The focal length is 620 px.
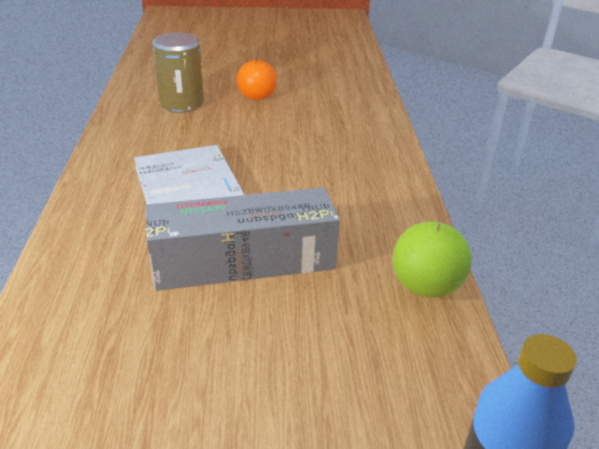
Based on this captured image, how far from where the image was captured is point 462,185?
2254 millimetres

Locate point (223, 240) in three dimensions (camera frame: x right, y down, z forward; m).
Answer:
(-0.079, 0.017, 0.643)

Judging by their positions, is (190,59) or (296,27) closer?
(190,59)

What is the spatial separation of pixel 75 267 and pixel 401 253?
36.0 centimetres

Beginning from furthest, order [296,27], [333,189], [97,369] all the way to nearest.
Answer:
[296,27], [333,189], [97,369]

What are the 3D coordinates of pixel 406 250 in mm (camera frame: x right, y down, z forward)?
(110, 27, 636)

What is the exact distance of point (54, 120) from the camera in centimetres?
257.4

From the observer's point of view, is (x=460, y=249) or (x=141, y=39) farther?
(x=141, y=39)

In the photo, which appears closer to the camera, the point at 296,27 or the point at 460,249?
the point at 460,249

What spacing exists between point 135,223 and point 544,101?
1.428 m

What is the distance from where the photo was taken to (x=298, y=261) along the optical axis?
2.236 ft

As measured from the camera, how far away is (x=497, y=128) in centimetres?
193.3

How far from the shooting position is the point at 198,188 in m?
0.800

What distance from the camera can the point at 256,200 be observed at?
0.684 meters

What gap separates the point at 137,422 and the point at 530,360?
1.104 feet

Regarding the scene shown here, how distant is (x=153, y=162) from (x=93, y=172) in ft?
0.282

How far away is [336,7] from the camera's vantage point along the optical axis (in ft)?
4.829

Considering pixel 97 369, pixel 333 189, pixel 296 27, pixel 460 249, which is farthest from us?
pixel 296 27

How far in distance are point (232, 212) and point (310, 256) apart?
0.098m

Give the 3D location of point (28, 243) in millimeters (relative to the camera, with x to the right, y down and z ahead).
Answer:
(-317, 22, 723)

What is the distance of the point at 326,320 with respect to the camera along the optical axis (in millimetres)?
636

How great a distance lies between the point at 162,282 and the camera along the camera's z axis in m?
0.658

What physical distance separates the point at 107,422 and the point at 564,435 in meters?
0.364
